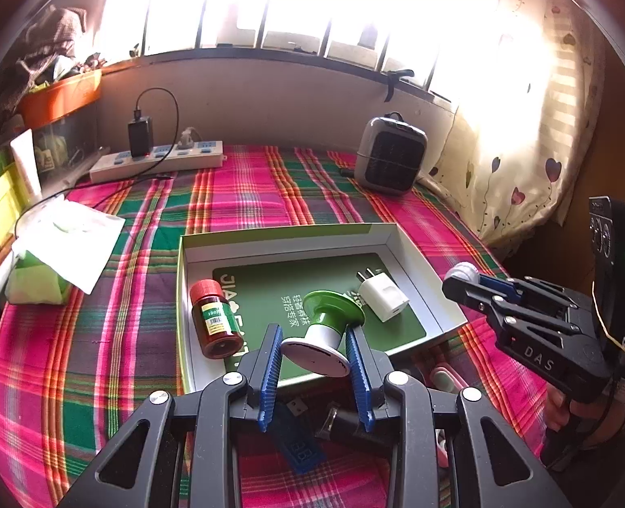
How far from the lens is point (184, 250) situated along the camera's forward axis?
0.690ft

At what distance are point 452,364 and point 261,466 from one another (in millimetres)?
194

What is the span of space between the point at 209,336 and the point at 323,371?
82 mm

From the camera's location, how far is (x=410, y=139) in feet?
1.203

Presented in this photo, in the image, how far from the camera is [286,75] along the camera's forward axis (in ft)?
1.447

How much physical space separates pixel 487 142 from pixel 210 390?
71.0 centimetres

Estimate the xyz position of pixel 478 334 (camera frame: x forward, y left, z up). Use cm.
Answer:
(23.3, -19.5, -9.2)

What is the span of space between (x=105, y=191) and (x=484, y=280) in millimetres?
497

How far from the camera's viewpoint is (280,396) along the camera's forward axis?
14.5cm

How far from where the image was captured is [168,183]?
1.080ft

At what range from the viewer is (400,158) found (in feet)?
1.276

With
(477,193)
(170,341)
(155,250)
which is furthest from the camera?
(477,193)

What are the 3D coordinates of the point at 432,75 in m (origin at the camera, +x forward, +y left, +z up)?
(0.463, -0.306, 0.465)

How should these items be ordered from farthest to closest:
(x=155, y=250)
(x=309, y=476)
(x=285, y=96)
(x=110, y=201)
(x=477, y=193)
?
(x=477, y=193) > (x=285, y=96) > (x=110, y=201) > (x=155, y=250) > (x=309, y=476)

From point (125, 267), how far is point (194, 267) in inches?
3.16

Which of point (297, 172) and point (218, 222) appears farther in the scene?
point (297, 172)

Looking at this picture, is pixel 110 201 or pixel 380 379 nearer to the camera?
pixel 380 379

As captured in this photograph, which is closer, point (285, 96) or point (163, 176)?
point (163, 176)

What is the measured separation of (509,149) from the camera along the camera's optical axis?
0.455m

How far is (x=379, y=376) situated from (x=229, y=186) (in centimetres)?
33.9

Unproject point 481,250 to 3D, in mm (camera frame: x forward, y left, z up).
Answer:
(377, -305, 9)

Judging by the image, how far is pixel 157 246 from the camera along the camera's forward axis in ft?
0.755

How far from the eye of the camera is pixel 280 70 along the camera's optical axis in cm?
43.2
